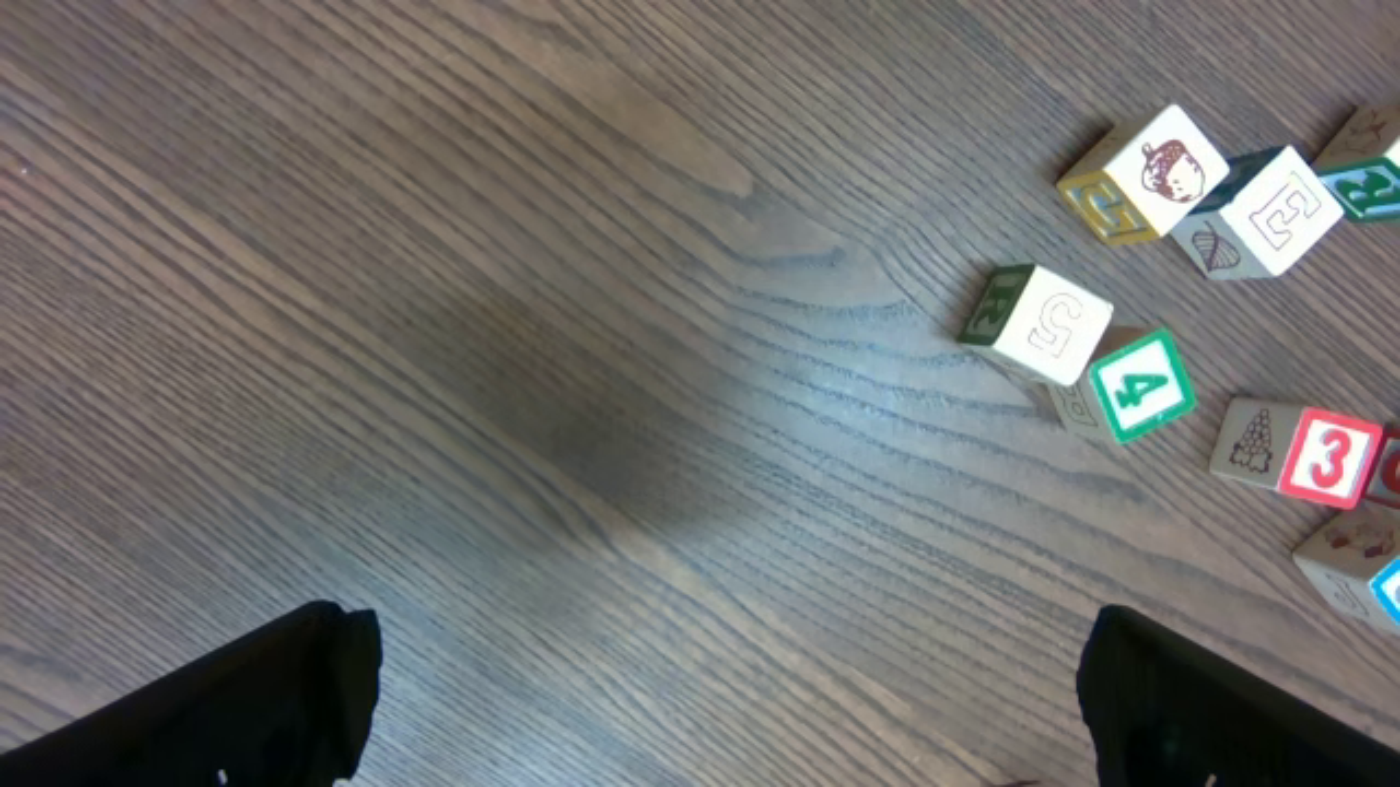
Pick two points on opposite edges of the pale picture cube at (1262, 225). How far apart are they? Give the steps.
Real size ≈ 3.4 cm
Edge pixels: (1224, 184), (1296, 261)
Size in pixels = √((1296 - 1224)² + (261 - 184)²) = 105 px
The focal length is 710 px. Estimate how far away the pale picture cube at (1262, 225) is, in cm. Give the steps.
Depth = focal length × real size / size in pixels = 710 × 3.4 / 105 = 23.0 cm
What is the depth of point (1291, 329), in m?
0.262
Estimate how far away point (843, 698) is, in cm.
26.8
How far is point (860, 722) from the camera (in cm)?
27.0
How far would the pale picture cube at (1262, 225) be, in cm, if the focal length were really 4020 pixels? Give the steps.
Depth = focal length × real size / size in pixels = 4020 × 3.4 / 105 = 130.2 cm
